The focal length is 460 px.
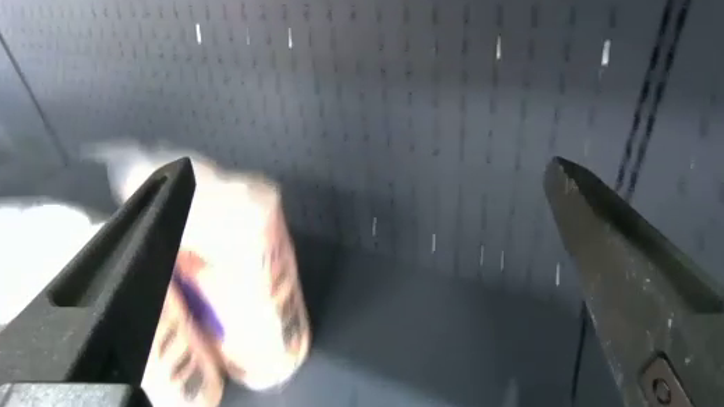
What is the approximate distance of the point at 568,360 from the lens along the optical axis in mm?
443

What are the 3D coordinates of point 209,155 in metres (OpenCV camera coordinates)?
(-0.206, -0.064, 0.607)

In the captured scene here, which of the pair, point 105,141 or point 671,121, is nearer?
point 671,121

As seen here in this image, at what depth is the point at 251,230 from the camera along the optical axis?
1.101 ft

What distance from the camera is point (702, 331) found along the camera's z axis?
76 millimetres

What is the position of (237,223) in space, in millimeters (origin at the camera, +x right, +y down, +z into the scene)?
(-91, 15, 330)

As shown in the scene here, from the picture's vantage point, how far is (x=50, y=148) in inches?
31.72

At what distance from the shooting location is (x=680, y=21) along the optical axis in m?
0.32

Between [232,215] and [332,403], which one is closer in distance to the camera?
[232,215]

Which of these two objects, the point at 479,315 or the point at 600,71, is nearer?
the point at 600,71

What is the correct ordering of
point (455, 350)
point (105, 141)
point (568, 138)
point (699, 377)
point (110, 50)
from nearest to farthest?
point (699, 377) < point (568, 138) < point (455, 350) < point (110, 50) < point (105, 141)

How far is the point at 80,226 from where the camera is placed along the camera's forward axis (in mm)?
345

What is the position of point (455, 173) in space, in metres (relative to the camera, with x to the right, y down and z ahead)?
(0.087, -0.029, 0.457)

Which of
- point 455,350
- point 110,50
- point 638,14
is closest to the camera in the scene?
point 638,14

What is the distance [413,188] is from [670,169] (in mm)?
217

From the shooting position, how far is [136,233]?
0.09 m

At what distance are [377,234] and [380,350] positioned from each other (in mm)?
138

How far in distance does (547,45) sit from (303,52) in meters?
0.22

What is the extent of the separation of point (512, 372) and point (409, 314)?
11.0cm

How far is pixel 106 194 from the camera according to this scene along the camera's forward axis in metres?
0.72

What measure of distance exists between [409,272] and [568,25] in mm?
298

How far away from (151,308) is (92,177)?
796mm

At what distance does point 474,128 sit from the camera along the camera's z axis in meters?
0.42
